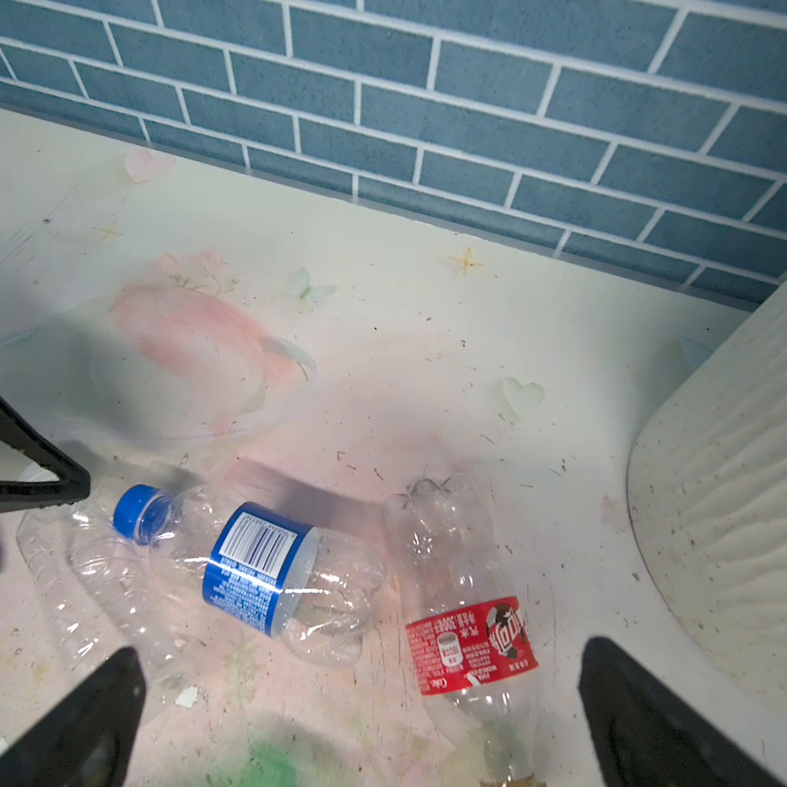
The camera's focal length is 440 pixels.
Suppose the robot is aiming for the blue-label bottle at (261, 572) but is positioned above the red-label bottle at (467, 641) by mistake. To fix this, should it move left or right? -> left
Do you agree or disagree: the gripper isn't to the right of the blue-label bottle at (261, 572) in the wrist camera image. -> disagree
